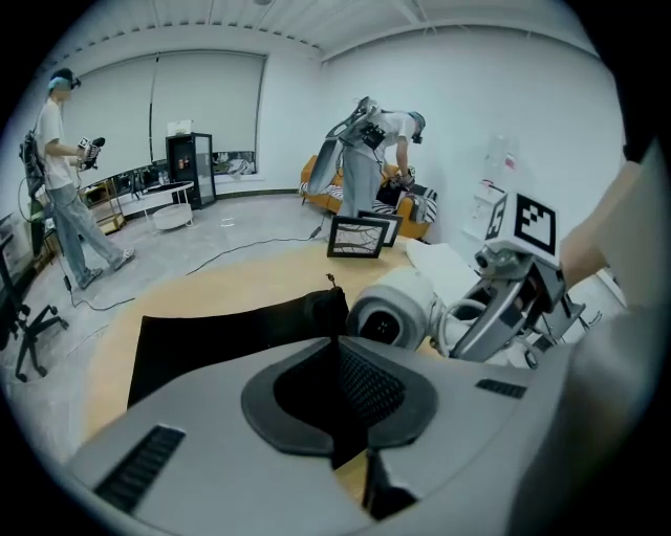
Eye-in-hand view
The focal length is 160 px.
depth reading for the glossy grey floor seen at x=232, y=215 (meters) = 1.7
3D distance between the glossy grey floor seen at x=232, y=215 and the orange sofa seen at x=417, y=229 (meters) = 2.1
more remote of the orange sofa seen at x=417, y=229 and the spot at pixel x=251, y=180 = spot at pixel x=251, y=180
